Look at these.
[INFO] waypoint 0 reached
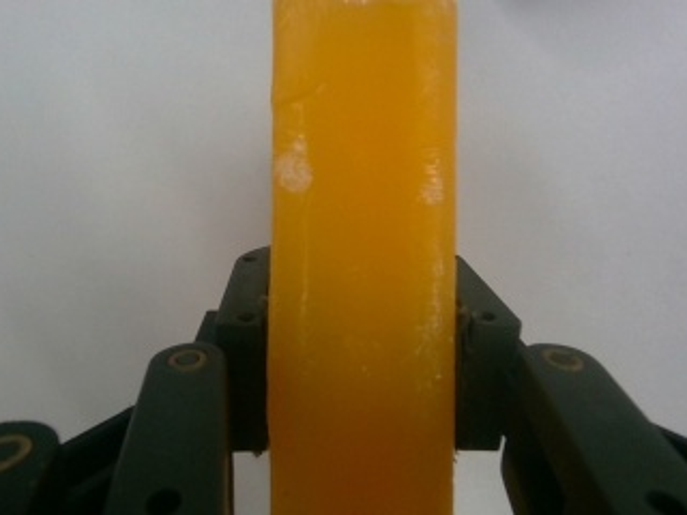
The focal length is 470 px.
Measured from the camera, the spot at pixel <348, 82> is 0.074 m away.
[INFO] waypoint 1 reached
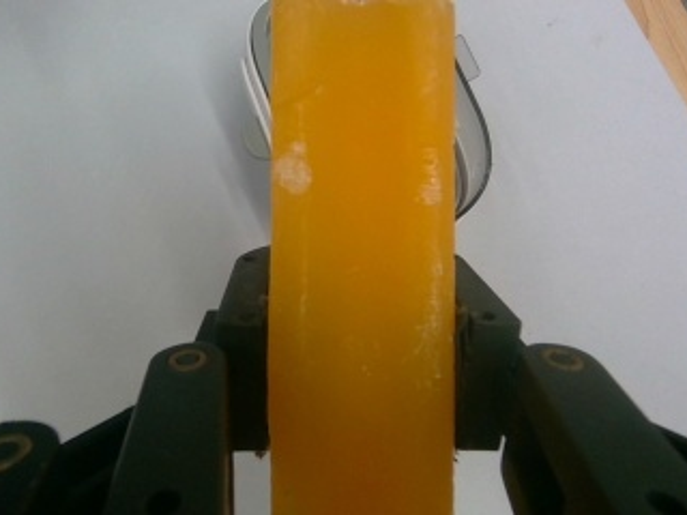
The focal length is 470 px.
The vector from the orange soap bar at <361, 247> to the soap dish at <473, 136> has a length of 0.127 m.
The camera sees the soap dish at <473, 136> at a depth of 0.184 m.
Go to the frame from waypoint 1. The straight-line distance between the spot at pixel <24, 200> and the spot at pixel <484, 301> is 0.227 m.
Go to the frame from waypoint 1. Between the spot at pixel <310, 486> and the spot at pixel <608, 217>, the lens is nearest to the spot at pixel <310, 486>.
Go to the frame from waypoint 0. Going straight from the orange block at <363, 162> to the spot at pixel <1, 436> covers 0.063 m.
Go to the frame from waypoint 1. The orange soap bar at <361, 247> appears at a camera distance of 0.075 m.
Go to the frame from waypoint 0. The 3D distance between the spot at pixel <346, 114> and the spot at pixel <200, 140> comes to 0.107 m.
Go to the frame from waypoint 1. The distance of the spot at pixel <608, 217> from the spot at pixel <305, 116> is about 0.244 m.
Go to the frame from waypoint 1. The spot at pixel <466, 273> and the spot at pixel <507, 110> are 0.205 m apart.
